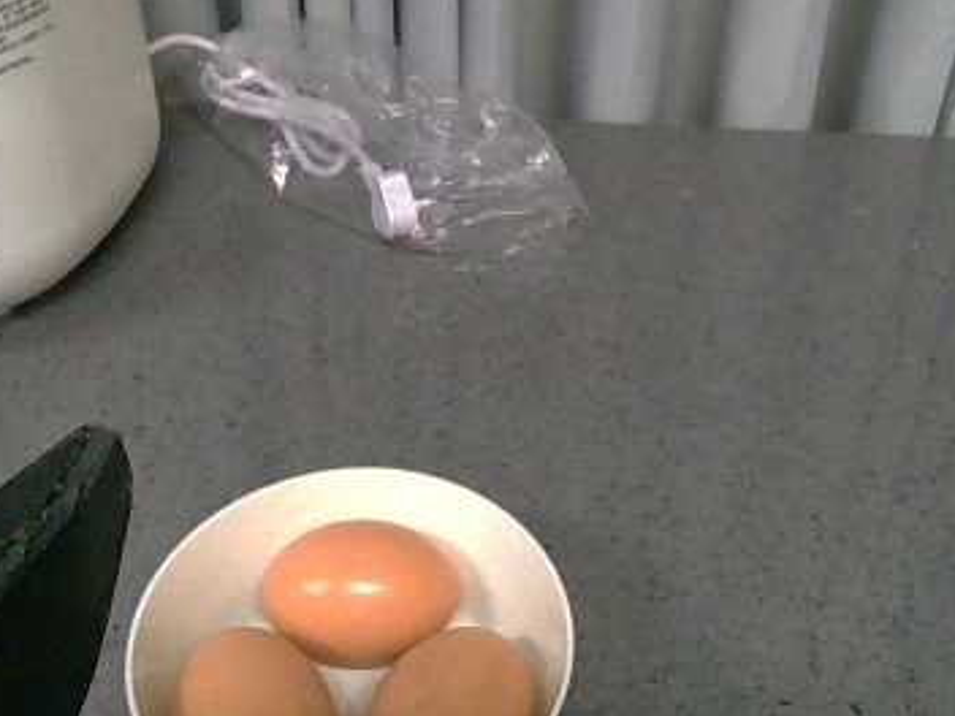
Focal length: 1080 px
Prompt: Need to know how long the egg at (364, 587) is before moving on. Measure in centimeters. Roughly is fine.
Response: It comes to about 6 cm.

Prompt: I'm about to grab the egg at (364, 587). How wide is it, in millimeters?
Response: It's about 41 mm across.

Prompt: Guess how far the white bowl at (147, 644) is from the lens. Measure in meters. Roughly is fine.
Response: The white bowl at (147, 644) sits about 0.29 m away.

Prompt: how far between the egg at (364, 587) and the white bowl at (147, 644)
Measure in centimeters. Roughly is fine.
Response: Around 6 cm, point to point.

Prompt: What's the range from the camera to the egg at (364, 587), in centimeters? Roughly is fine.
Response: The depth is 31 cm.

